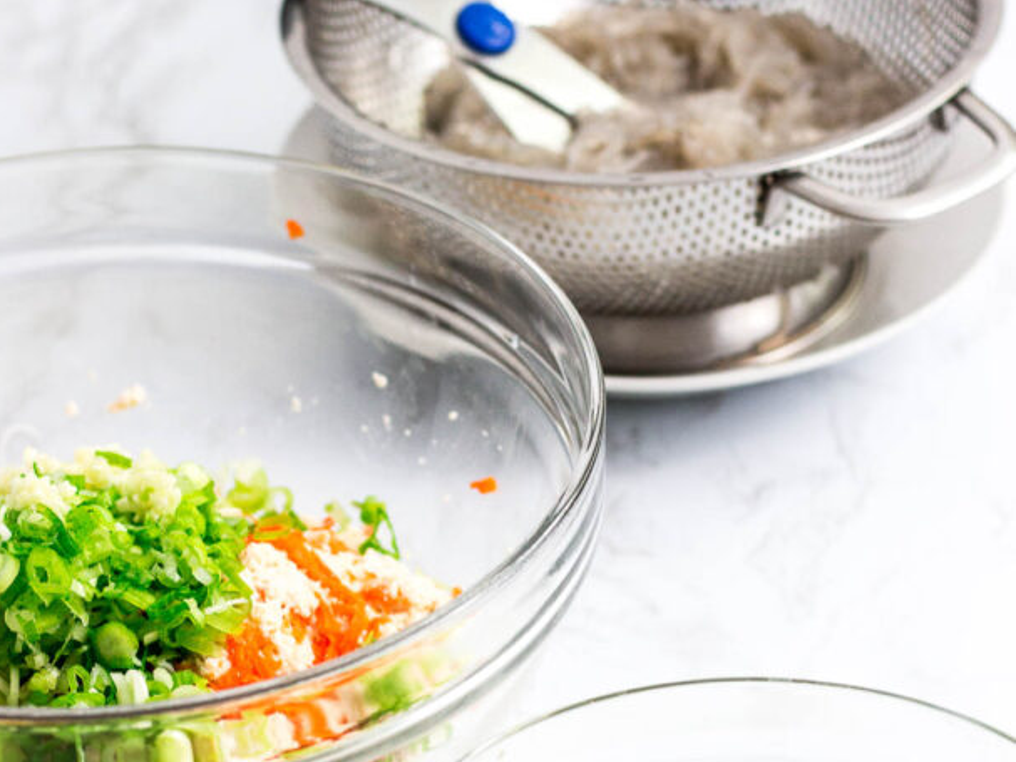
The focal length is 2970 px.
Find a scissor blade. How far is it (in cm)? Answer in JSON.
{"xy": [553, 74], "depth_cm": 97.5}
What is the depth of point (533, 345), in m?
0.859
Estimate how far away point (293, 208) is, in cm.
89.0
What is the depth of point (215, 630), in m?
0.764
